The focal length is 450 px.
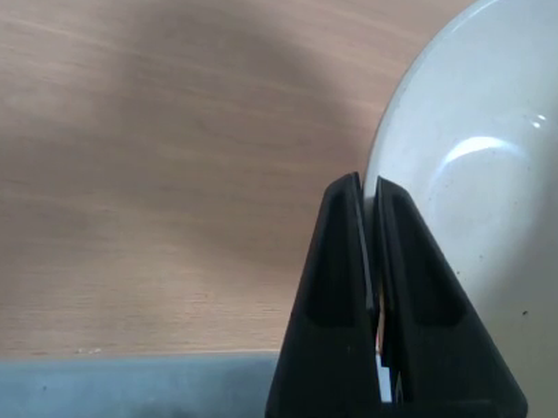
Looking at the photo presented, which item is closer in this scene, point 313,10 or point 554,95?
point 554,95

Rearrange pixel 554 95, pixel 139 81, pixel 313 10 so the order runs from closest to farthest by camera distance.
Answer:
pixel 554 95, pixel 139 81, pixel 313 10

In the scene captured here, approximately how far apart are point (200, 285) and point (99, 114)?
8.2cm

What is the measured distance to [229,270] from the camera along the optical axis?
18.5 centimetres

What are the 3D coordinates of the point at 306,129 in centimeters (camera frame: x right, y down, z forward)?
(1.4, -4.1, 23.1)

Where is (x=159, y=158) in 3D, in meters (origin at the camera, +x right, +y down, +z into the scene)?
(-0.049, -0.021, 0.195)

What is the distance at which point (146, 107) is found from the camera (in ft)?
0.663

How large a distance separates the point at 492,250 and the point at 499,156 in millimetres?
37

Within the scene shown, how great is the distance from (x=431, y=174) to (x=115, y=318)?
0.407ft

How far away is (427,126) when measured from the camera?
149mm

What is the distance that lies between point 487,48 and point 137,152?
5.45 inches

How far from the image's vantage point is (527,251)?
170 millimetres

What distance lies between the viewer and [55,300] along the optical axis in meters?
0.159

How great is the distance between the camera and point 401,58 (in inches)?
11.31

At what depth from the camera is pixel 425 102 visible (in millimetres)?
141

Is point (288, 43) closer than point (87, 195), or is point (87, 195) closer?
point (87, 195)

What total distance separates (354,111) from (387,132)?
0.452 feet

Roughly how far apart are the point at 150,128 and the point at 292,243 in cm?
7.8

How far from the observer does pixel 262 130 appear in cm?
22.0

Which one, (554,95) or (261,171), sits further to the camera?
(261,171)

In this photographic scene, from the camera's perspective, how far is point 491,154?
0.547 ft

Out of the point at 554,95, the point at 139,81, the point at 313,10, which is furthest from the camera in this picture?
the point at 313,10

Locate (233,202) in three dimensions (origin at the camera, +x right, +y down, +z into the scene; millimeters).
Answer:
(-19, -3, 199)
